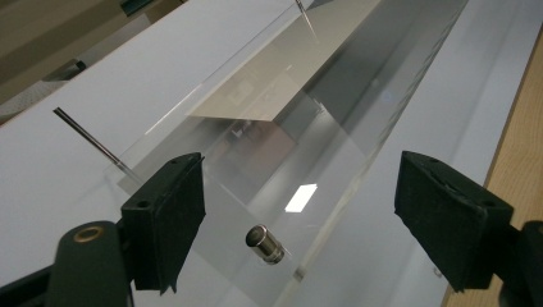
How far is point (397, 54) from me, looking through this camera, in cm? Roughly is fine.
Around 28 cm.

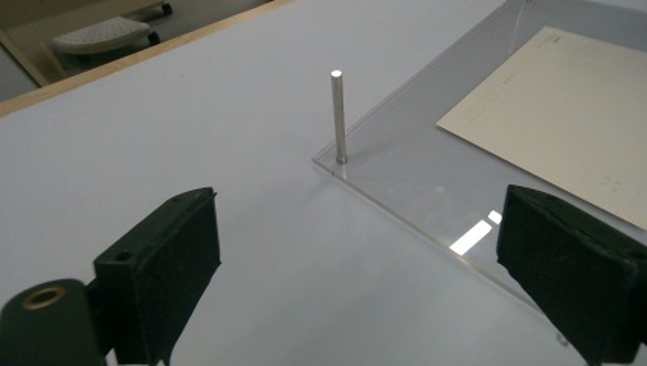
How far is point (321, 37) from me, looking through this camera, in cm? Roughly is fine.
Around 34 cm.

